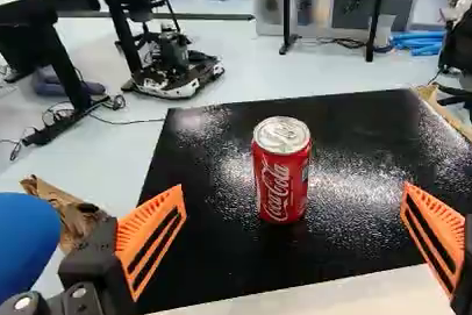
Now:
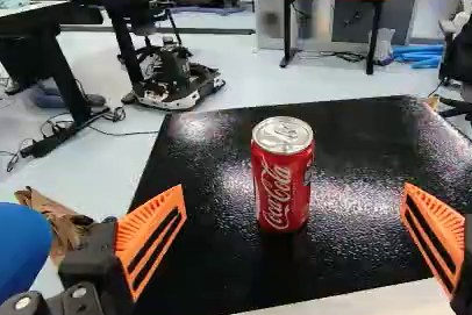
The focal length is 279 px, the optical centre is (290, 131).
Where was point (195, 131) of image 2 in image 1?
[196, 126]
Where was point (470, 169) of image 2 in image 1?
[462, 164]
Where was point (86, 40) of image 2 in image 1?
[84, 26]
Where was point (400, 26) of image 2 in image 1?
[401, 12]
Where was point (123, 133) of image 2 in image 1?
[124, 121]
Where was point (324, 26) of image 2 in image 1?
[324, 12]
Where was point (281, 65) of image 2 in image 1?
[281, 52]
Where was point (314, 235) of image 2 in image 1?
[311, 226]
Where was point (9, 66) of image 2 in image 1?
[7, 54]
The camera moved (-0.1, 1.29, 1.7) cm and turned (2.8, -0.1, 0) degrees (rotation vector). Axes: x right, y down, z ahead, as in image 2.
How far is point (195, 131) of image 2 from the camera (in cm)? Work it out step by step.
Match in image 1: (196, 126)
Lens distortion: small
Corrected for the turn = (196, 126) rotated by (-2.8, 0.1, 0) degrees = (197, 140)
Parallax in y = 140 - 131 = 9 px, too small to triangulate
Depth by eye: about 43.9 cm
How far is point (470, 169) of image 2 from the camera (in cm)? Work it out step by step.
Match in image 1: (462, 164)
Lens distortion: small
Corrected for the turn = (462, 164) rotated by (-2.8, 0.1, 0) degrees = (464, 178)
Parallax in y = 178 - 169 = 9 px, too small to triangulate
Depth by eye: about 36.5 cm
